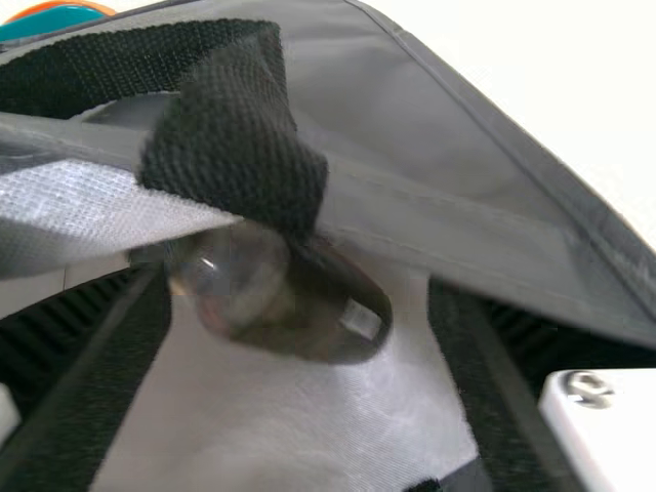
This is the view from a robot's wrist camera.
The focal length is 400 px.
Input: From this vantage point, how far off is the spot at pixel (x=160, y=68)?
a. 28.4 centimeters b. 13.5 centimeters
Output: b
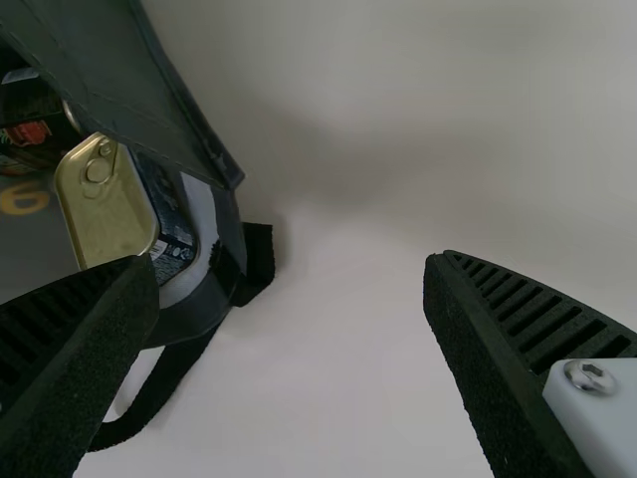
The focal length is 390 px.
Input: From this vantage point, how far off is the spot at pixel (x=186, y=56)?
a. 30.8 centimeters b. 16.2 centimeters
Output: a
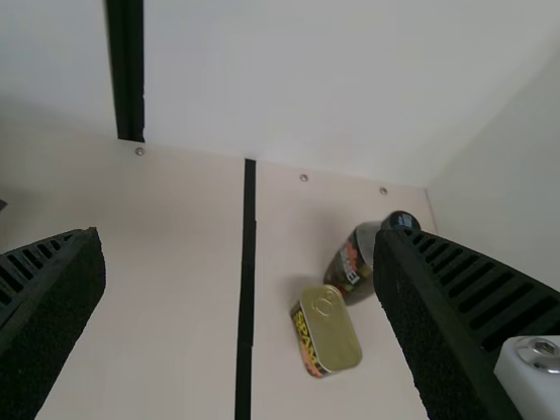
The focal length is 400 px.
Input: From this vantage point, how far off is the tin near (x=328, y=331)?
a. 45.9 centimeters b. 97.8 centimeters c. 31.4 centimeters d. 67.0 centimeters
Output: a
